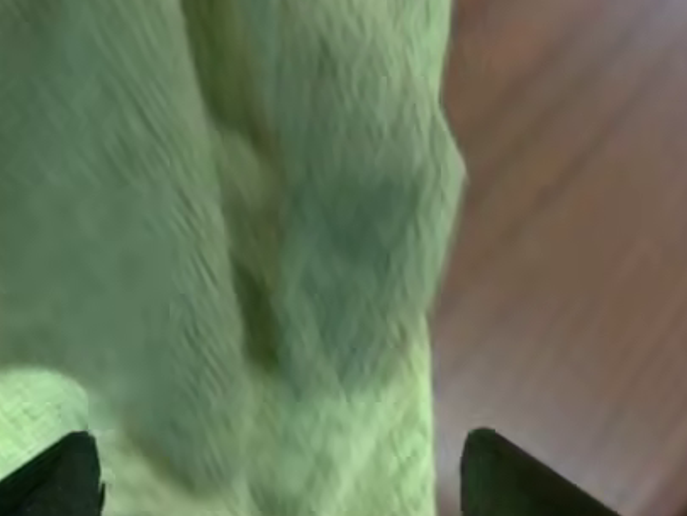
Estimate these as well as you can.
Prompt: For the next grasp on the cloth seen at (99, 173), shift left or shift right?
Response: Left.

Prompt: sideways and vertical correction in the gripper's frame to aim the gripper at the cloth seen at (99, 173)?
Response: 29 millimetres to the left, then 48 millimetres up.

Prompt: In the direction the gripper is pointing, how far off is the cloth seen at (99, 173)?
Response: 19 millimetres.

